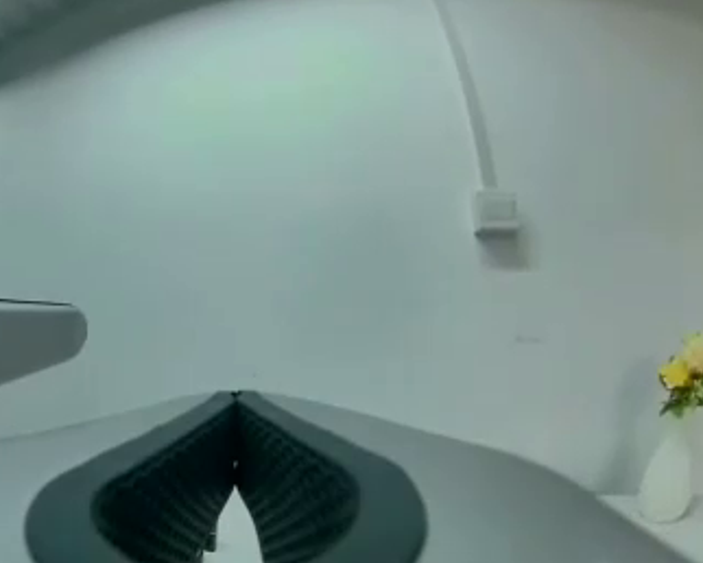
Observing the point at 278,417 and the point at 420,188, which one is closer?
the point at 278,417

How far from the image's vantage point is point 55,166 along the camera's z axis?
809 millimetres

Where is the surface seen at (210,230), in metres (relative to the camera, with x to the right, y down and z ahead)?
(-0.346, -0.125, 0.765)

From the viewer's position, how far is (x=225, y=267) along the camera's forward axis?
755mm

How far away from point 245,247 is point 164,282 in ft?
0.78

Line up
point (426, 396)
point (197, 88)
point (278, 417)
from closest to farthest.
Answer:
point (278, 417) → point (426, 396) → point (197, 88)

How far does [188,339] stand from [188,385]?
0.371 feet

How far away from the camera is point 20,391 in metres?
0.73

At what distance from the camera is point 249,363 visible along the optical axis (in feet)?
2.39

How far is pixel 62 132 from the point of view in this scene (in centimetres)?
82.6

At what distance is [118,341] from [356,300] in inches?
24.91

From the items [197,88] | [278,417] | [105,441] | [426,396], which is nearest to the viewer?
[105,441]

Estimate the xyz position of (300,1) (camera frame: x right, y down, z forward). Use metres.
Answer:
(-0.099, -0.890, 0.839)

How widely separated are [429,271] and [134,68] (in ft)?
3.82

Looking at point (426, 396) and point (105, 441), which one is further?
point (426, 396)

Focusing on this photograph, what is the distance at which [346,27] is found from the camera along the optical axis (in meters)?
0.82

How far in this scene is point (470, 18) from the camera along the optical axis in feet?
2.65

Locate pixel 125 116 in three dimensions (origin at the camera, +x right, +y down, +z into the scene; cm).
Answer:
(-71.4, -54.2, 81.8)

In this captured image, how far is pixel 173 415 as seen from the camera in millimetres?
86

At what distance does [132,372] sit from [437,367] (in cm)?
73.6

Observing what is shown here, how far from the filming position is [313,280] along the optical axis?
0.75 metres

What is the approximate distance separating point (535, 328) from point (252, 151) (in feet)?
2.55

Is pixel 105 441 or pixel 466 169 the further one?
pixel 466 169
